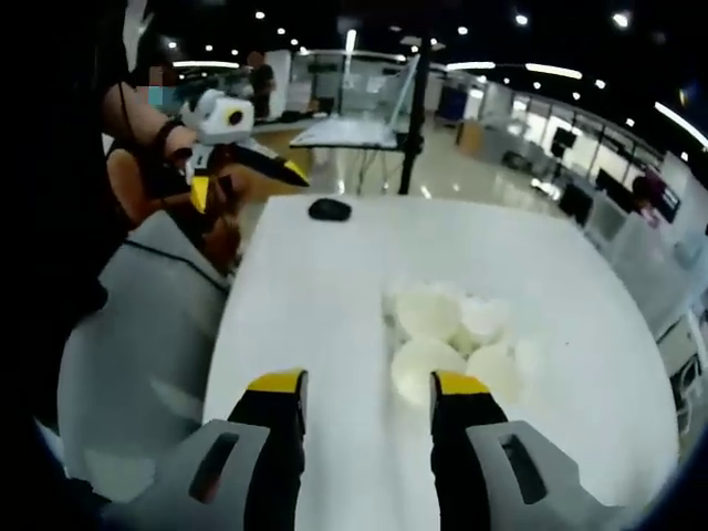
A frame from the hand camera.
Prompt: Quick one: depth of point (344,305)?
Response: 343 mm

Prompt: What's the straight distance from point (556,270) over to point (240,370)?
Response: 714 mm

Prompt: Figure out the depth difference between point (360,136) and the closer point (240,370)
Response: 304 mm

